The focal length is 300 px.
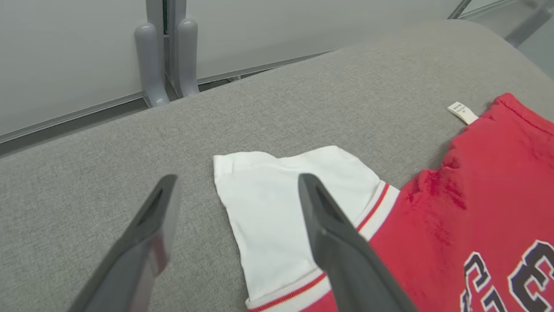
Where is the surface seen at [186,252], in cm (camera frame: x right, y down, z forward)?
(-6.3, 6.7, 20.0)

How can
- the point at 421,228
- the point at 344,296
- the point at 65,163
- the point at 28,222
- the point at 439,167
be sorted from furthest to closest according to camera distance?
the point at 439,167
the point at 421,228
the point at 65,163
the point at 28,222
the point at 344,296

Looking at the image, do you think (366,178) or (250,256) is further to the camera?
(366,178)

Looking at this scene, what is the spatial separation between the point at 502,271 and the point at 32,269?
361 mm

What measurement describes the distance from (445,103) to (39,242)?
44.5cm

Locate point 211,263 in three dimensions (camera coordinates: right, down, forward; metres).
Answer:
(-0.045, 0.075, 0.200)

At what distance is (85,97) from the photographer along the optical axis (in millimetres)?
517

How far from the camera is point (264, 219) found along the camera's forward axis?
0.733 ft

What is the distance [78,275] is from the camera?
6.86 inches

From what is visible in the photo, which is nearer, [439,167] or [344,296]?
[344,296]

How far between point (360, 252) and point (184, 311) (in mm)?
152

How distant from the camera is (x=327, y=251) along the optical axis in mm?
80

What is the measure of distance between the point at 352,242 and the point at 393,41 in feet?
1.487

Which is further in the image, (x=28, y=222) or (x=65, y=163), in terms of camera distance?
(x=65, y=163)

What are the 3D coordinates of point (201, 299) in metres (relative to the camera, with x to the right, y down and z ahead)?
(-0.048, 0.094, 0.186)

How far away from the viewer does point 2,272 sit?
0.537ft

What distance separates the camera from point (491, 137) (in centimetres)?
34.1

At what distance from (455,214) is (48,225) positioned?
0.322 metres

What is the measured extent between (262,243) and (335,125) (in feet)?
0.502

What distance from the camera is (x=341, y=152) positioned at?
0.931 ft

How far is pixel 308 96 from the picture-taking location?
1.078 ft

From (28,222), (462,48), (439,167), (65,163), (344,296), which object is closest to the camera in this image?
(344,296)

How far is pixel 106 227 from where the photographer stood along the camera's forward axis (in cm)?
19.6
